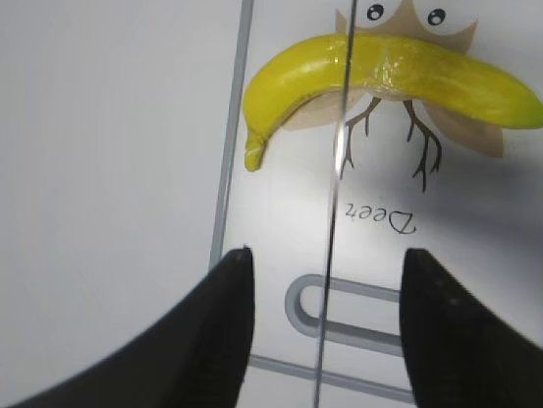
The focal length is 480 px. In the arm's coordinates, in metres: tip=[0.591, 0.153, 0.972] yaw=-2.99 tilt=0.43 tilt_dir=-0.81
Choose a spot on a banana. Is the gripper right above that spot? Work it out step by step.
Banana: pixel (407, 68)
Where the gripper would land: (397, 207)
Offset right in the picture ≈ 0.008 m
Offset up in the picture ≈ 0.082 m
Picture right, in the arm's axes = (cos(yaw), sin(yaw)) = (cos(-2.99), sin(-2.99)) = (-0.989, -0.151)
Picture up, in the arm's axes = (-sin(yaw), cos(yaw)) = (0.151, -0.989)
Move = offset right × picture right + offset up × picture up = 0.008 × (-0.989, -0.151) + 0.082 × (0.151, -0.989) = (0.004, -0.082) m
Goal = tip + move = (0.591, 0.153) + (0.004, -0.082) = (0.595, 0.071) m
Distance to move = √(0.004² + (-0.082)²) = 0.082 m
Lined up (within 0.02 m)? 0.082 ≥ 0.02, so no
